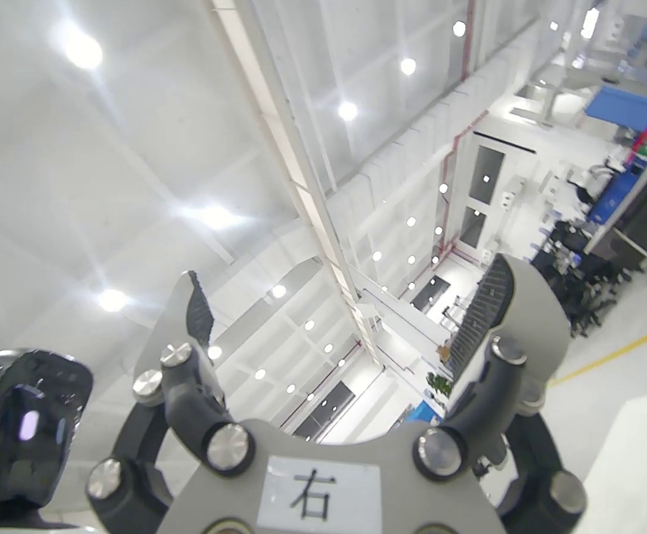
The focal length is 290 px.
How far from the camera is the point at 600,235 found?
2500mm

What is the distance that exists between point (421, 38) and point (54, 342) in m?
7.642

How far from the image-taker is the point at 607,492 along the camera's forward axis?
495 mm

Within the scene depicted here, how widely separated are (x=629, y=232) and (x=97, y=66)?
17.635 feet

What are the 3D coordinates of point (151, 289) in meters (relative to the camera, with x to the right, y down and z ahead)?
(-2.469, 0.327, 4.099)

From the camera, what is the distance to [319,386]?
7.339m

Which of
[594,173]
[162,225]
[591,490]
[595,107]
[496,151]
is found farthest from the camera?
[496,151]

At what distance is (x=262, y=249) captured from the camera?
4.636 meters

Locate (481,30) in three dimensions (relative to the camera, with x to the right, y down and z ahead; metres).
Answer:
(3.307, -4.924, 5.563)

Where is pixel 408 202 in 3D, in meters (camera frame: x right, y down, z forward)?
(2.040, -1.510, 6.711)

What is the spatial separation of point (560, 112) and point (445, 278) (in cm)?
498.6

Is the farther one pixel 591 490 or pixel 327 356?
pixel 327 356

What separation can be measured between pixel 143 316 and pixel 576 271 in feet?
20.762

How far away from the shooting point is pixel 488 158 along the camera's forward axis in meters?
7.485

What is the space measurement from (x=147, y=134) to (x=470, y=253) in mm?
7886

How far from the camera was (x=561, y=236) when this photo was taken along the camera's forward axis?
3737 millimetres

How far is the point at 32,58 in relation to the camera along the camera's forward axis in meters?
2.380

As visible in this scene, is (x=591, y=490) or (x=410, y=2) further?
(x=410, y=2)

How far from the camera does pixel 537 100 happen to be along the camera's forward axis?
704.8 cm

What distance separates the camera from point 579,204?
3.270 m

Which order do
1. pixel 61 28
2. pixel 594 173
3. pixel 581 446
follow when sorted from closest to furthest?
pixel 581 446
pixel 61 28
pixel 594 173

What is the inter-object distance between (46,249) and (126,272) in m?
0.905

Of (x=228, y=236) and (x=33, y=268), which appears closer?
(x=33, y=268)
